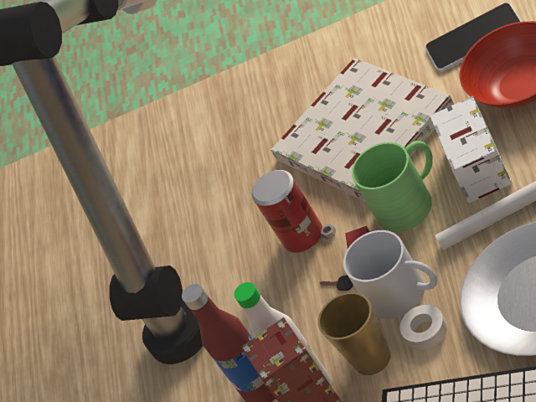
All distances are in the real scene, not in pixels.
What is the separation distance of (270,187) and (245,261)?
6.09 inches

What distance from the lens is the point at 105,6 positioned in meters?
2.41

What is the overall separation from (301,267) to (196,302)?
12.51 inches

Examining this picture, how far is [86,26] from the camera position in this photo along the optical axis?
474.7 centimetres

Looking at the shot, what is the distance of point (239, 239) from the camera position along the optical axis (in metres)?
2.61

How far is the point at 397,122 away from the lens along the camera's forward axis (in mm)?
2588

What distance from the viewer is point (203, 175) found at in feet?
8.96

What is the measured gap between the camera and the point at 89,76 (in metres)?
4.60

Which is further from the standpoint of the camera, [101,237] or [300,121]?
[300,121]

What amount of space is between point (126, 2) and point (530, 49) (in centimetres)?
61.4

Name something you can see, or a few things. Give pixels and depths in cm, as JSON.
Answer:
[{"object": "mug", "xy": [394, 184], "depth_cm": 241.1}]

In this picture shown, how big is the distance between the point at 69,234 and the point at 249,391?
55.4 centimetres

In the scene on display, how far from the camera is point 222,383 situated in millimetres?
2435

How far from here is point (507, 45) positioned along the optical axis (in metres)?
2.60

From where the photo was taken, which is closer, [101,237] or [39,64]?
[39,64]

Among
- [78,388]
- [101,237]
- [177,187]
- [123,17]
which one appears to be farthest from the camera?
[123,17]

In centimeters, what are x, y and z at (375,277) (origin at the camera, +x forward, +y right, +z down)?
(243.5, 15.3, 10.9)

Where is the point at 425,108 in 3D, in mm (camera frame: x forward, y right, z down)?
(2583, 237, -140)
